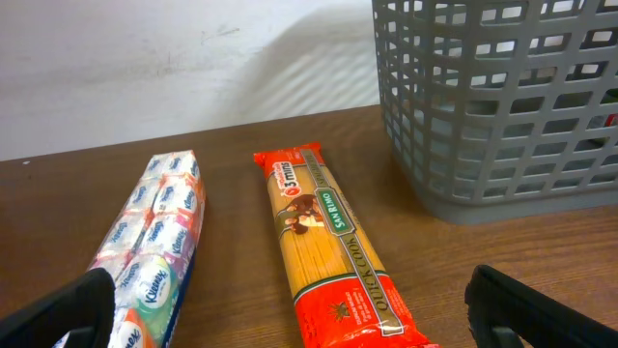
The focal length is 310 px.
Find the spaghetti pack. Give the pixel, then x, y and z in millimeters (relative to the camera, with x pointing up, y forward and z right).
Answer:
[328,252], at (-70, 284, 18)

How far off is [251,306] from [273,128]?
37.2 cm

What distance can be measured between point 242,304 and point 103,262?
121 millimetres

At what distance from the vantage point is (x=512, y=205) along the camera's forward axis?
0.322 metres

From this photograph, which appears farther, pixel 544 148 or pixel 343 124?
pixel 343 124

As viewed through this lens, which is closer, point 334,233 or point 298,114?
point 334,233

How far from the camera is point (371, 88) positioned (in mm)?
620

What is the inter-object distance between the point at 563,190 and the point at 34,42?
75.2 cm

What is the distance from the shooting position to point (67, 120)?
0.566 meters

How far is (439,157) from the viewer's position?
0.974 feet

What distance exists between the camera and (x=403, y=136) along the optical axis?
370 mm

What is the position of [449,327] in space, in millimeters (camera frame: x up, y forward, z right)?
(-122, 249, 112)

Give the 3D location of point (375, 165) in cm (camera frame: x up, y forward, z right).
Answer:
(1.3, 45.2, 9.5)

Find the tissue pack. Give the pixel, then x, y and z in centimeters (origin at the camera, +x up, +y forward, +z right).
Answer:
(154, 241), at (-5.8, 27.2, -13.5)

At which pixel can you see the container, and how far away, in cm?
[502, 115], 24.5 cm

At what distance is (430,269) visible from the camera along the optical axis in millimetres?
296

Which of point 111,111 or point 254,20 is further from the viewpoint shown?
point 111,111

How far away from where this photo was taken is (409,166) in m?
0.375

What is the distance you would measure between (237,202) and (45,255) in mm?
226

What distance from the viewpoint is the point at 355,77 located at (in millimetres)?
605
